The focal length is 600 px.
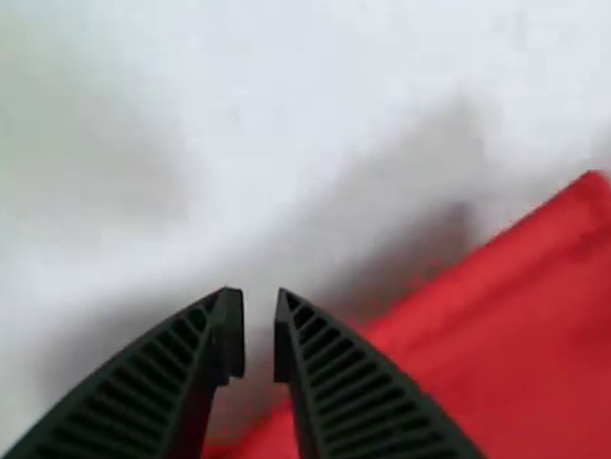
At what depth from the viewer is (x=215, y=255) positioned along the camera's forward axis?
0.158 metres

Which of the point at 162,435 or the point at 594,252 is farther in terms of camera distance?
the point at 594,252

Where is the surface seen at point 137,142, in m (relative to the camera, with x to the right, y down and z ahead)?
(-0.042, -0.022, 0.147)

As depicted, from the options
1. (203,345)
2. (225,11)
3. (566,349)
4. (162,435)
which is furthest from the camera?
(566,349)

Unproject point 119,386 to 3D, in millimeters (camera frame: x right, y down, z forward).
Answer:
(-30, 26, 96)

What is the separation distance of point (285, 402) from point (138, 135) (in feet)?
0.280

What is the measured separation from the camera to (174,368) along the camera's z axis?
10.5cm

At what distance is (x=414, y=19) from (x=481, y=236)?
58 millimetres

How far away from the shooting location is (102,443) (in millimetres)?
84

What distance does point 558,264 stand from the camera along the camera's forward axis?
161mm

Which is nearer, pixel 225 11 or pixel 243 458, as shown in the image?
pixel 225 11

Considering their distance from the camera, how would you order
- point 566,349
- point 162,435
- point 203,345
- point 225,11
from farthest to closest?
point 566,349 → point 225,11 → point 203,345 → point 162,435

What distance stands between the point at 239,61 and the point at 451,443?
3.80 inches

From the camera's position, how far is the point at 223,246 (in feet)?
0.515

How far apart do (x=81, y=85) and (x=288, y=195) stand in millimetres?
57

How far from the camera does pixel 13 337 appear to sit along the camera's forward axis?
163 mm

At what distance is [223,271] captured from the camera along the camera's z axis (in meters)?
0.159

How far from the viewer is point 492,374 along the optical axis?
17.4 centimetres

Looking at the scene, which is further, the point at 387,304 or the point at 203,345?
the point at 387,304

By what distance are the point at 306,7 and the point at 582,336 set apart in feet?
0.377

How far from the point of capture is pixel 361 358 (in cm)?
10.9

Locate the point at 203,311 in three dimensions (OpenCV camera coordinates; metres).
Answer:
(-0.021, 0.017, 0.121)
